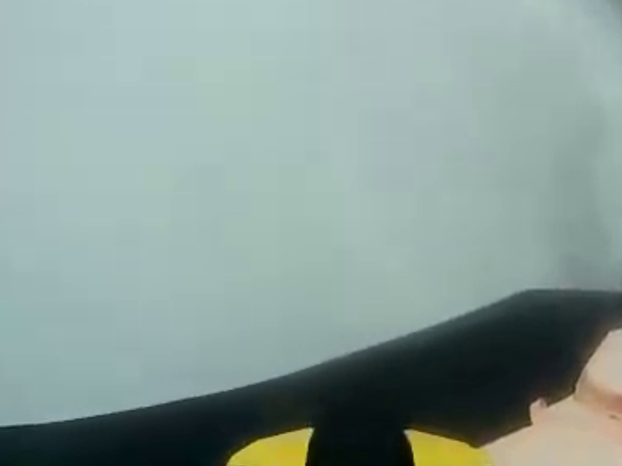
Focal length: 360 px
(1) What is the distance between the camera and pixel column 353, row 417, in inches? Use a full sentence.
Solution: In camera coordinates, pixel column 353, row 417 has a depth of 11.3 inches.
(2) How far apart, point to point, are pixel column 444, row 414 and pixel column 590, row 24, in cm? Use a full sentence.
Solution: The distance from pixel column 444, row 414 to pixel column 590, row 24 is 148.6 centimetres.
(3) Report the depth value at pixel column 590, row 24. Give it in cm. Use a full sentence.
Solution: The camera sees pixel column 590, row 24 at a depth of 88.8 centimetres.
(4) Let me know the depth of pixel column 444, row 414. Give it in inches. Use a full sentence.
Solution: Measured from the camera, pixel column 444, row 414 is 10.0 inches away.
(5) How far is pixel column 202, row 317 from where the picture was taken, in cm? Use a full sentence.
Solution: From where the picture was taken, pixel column 202, row 317 is about 42.2 centimetres away.
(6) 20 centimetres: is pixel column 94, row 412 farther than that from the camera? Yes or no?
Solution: yes
